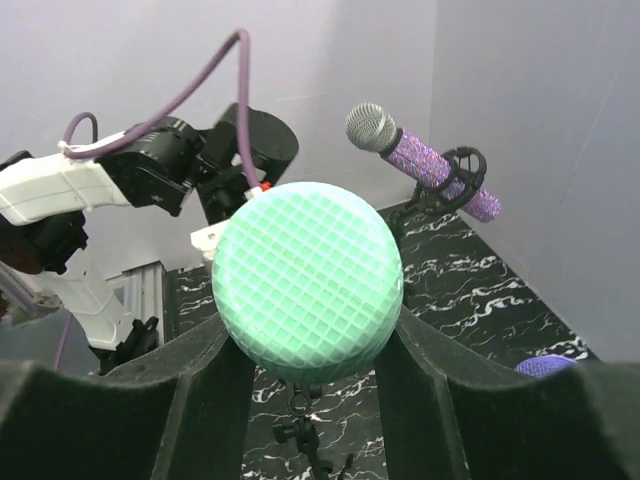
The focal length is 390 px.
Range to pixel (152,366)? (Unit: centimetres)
7.5

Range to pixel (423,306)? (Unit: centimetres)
79.3

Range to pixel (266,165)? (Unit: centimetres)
32.3

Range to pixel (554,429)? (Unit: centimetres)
4.0

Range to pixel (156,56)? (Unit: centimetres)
70.0

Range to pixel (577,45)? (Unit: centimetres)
55.3

